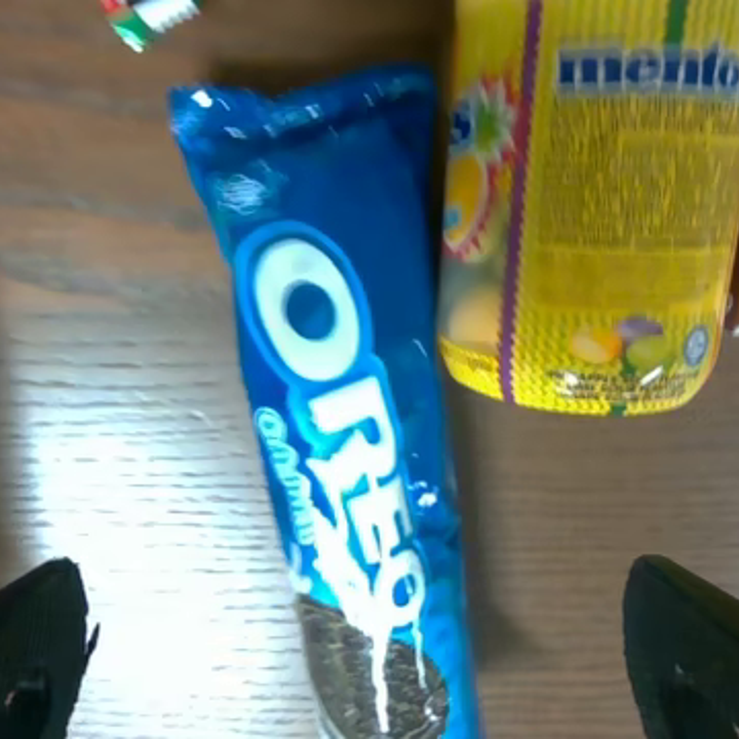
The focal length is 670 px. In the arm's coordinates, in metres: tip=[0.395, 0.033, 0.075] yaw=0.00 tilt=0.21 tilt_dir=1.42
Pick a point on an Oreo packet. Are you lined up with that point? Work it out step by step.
Oreo packet: at (306, 161)
Going straight down, the gripper lands at: (338, 484)
Gap right in the image ~ -0.007 m
Gap up in the image ~ 0.066 m
Image right, in the arm's axes = (cos(yaw), sin(yaw)) = (cos(0.00), sin(0.00)) = (1.000, 0.000)
Image up, in the arm's axes = (-sin(yaw), cos(yaw)) = (0.000, 1.000)
Move = gap right * image right + gap up * image up = -0.007 * (1.000, 0.000) + 0.066 * (0.000, 1.000) = (-0.007, 0.066) m
Goal = tip + move = (0.395, 0.033) + (-0.007, 0.066) = (0.388, 0.099) m
Distance to move = sqrt((-0.007)**2 + 0.066**2) = 0.066 m
Lined up (within 0.02 m)? 0.066 >= 0.02, so no
